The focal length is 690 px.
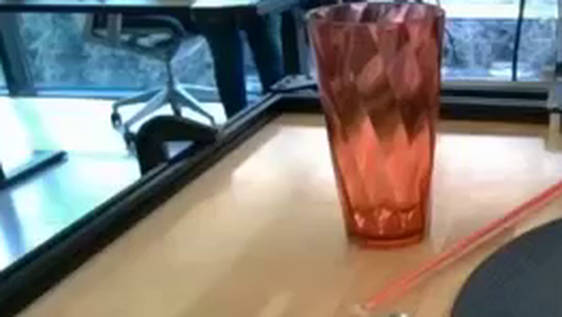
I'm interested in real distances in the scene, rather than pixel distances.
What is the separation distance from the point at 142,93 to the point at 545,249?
12.335 ft

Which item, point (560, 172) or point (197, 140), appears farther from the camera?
point (197, 140)

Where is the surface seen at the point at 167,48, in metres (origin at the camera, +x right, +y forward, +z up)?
(-0.514, 3.593, 0.517)

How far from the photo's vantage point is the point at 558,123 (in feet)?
2.31

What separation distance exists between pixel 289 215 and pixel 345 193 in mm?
82

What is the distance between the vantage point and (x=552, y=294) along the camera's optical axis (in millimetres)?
412

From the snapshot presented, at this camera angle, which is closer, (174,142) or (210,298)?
(210,298)

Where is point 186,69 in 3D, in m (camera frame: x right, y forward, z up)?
(-0.448, 3.764, 0.439)

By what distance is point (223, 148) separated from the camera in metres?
0.73

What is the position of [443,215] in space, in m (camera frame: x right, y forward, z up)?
(0.132, 0.554, -0.046)

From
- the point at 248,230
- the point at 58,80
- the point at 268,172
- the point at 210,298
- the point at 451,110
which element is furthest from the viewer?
the point at 58,80

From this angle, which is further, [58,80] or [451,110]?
[58,80]

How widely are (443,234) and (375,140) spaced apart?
0.331ft

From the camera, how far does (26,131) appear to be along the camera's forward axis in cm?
399.9

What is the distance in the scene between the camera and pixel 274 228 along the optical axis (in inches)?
22.27

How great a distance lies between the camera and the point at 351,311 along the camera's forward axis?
1.433 ft

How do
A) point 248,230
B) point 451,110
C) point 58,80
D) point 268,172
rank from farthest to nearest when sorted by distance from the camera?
point 58,80 > point 451,110 > point 268,172 > point 248,230

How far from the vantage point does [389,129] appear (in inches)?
18.71

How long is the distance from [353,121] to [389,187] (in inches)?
2.15

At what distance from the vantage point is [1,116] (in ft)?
14.08

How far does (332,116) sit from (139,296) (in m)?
0.18

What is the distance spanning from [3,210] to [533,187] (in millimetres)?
2771

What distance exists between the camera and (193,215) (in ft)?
1.98
